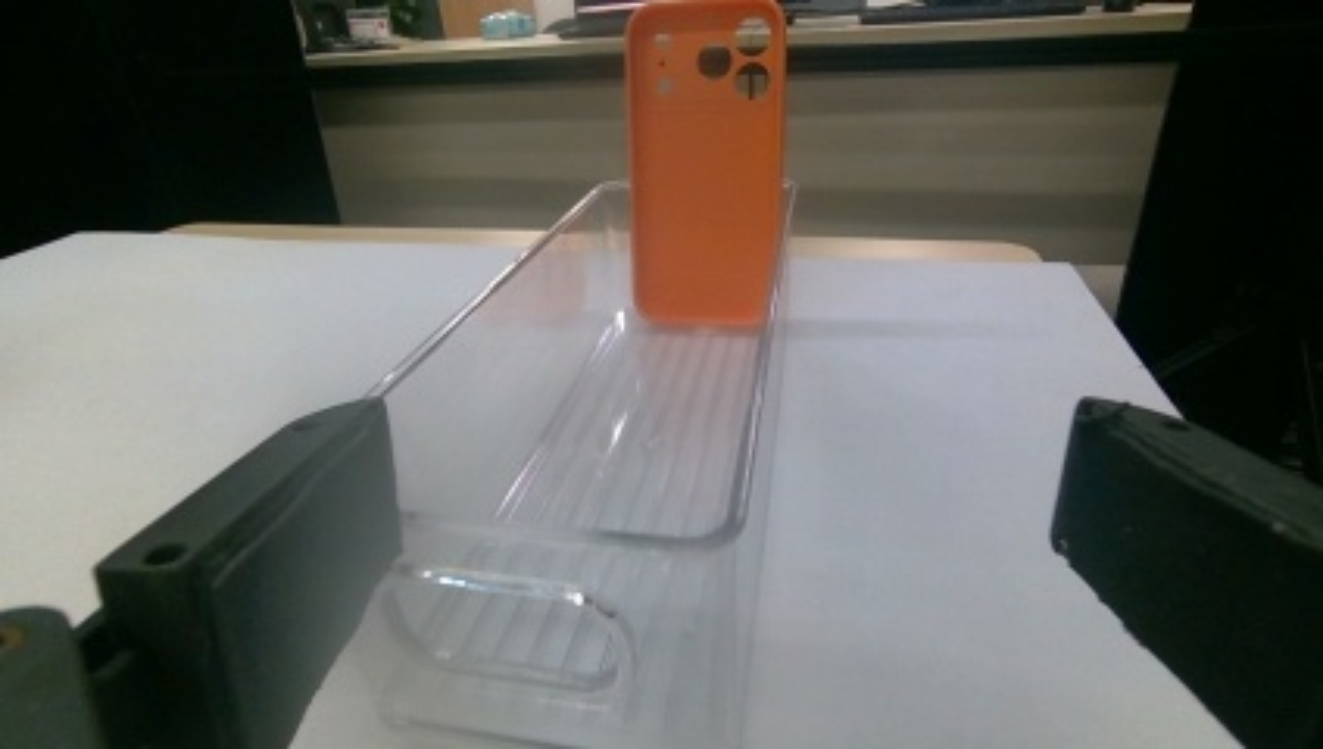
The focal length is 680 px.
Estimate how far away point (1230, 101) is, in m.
0.984
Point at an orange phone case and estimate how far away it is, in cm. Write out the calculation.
Position in the image: (706, 166)
Opposite edges: (628, 165), (784, 165)
Size in pixels = 784 - 628 = 156 px
Real size ~ 7.7 cm
Depth = focal length * real size / size in pixels = 680 * 7.7 / 156 = 33.6 cm
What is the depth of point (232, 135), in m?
1.315
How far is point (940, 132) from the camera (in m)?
1.415
